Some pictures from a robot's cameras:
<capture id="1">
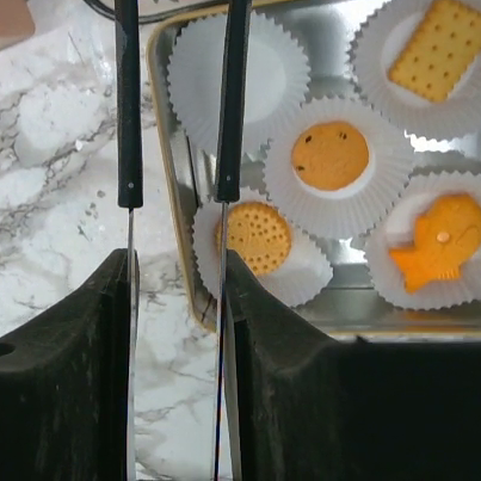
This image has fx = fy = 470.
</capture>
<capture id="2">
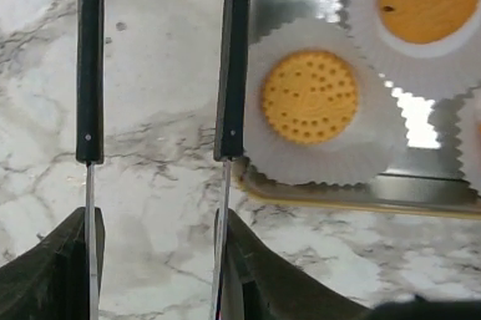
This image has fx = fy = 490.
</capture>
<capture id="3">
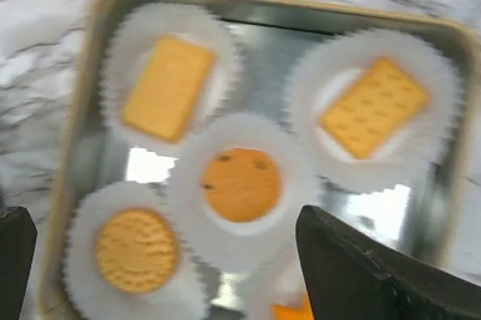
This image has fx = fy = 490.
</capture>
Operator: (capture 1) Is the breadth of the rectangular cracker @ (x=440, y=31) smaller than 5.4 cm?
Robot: Yes
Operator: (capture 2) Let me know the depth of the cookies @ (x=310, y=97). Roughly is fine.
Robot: The camera depth at the cookies @ (x=310, y=97) is 25 cm.
